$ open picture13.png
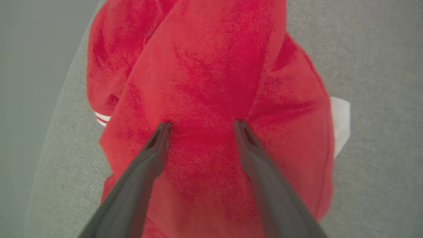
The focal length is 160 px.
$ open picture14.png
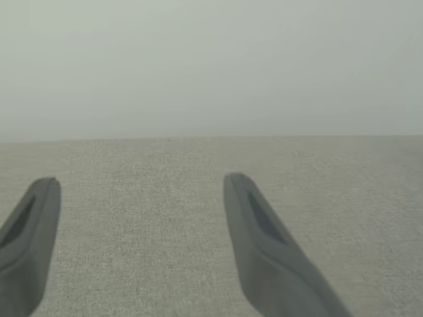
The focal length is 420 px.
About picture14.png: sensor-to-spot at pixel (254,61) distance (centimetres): 62.3
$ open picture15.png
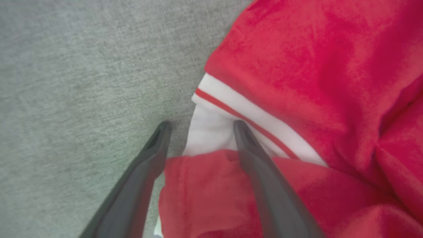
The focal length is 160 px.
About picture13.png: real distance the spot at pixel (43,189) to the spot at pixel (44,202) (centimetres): 1.4
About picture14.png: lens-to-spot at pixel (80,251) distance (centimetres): 27.7
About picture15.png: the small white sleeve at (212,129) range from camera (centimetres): 9.7
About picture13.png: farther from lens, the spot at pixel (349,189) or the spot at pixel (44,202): spot at pixel (44,202)
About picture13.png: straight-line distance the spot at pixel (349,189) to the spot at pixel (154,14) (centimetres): 22.5
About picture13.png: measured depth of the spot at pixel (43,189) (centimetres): 16.7
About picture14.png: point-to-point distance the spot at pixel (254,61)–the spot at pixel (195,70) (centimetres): 8.9
